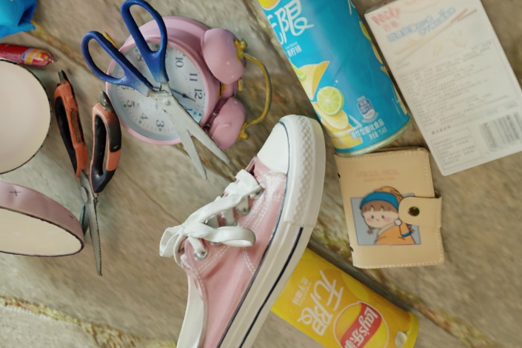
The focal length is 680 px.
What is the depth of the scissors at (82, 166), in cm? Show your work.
Edge pixels: (57, 84), (101, 275)
Physical size across the view ≈ 19.5 cm
Size in the image = √((101 − 57)² + (275 − 84)²) = 196 px
Distance = focal length × physical size ÷ size in the image = 680 × 19.5 ÷ 196 = 67.7 cm
